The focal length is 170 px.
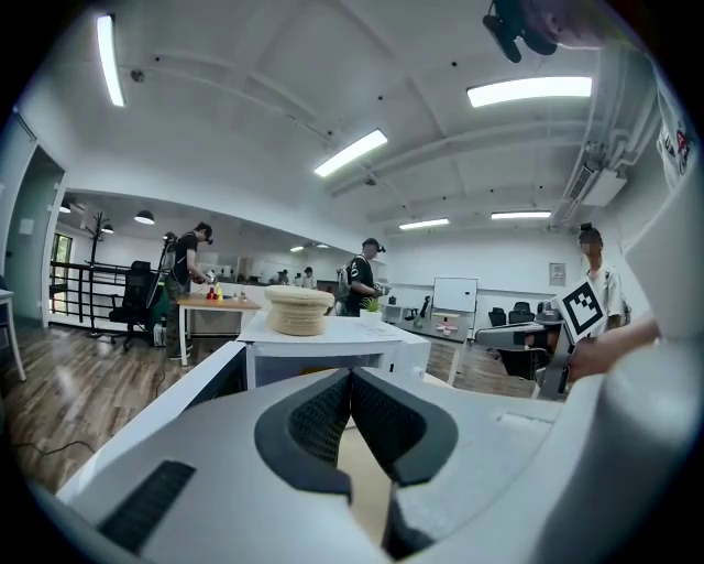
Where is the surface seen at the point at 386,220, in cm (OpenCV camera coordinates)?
(104.1, -181.4, 458.8)

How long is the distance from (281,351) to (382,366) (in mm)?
238

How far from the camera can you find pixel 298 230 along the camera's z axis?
3356 millimetres

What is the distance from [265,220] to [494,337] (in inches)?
135.91

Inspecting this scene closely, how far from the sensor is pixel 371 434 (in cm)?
7.9

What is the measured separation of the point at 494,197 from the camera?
2.759 meters

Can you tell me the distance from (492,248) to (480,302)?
1.548m

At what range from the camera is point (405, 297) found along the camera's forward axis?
526.1cm

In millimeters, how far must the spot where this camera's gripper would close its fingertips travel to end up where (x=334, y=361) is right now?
525

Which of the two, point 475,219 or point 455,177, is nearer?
point 455,177

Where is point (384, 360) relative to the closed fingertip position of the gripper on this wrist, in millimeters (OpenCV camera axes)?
(74, 133, 268)

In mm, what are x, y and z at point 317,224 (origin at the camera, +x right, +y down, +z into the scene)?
(-764, -1368, 3674)

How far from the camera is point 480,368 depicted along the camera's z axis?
2324mm

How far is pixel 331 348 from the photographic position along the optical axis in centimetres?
32.3

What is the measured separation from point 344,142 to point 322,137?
1.035 m

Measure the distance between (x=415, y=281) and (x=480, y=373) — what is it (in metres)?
3.358

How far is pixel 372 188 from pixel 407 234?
2325 millimetres

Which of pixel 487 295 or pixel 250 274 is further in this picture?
pixel 487 295

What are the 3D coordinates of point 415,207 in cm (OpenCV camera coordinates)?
(168.5, -198.3, 396.9)

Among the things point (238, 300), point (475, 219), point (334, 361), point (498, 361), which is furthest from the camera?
point (475, 219)

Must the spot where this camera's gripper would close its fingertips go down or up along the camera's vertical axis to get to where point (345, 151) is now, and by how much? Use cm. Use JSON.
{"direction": "up", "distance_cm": 173.8}

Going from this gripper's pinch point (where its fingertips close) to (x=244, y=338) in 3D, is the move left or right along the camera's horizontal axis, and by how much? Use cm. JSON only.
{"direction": "left", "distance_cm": 20.1}

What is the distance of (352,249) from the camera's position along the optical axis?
4.479 m

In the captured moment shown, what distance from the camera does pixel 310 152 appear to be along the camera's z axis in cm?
273.8

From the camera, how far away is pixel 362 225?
186.76 inches

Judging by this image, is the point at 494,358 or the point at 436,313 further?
the point at 436,313

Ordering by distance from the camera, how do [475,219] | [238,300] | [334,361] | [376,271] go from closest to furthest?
[334,361], [238,300], [475,219], [376,271]
